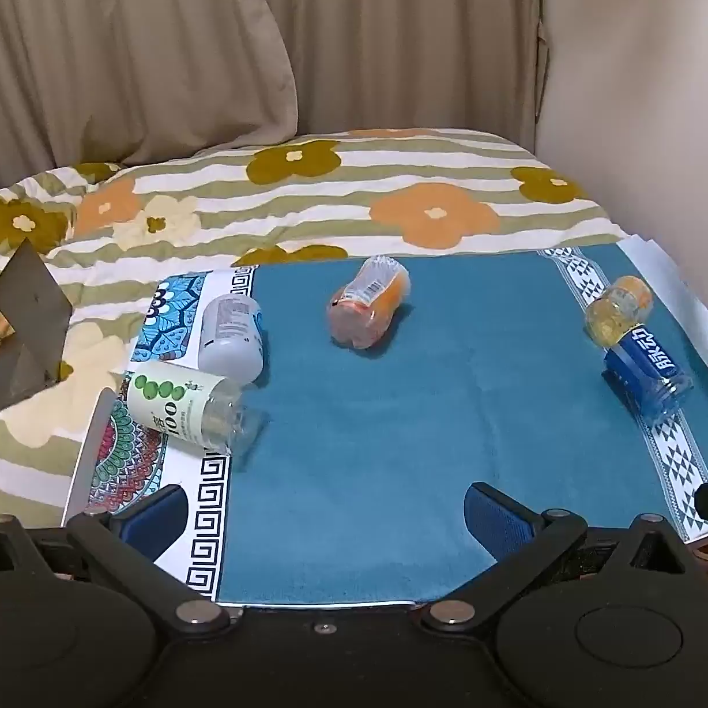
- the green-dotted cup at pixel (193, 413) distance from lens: 32.0 cm
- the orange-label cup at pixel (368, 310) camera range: 37.8 cm
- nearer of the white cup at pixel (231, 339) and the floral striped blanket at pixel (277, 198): The white cup
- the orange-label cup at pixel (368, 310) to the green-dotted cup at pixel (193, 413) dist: 17.5 cm
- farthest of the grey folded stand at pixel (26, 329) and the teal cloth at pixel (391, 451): The grey folded stand
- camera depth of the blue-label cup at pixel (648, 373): 31.0 cm
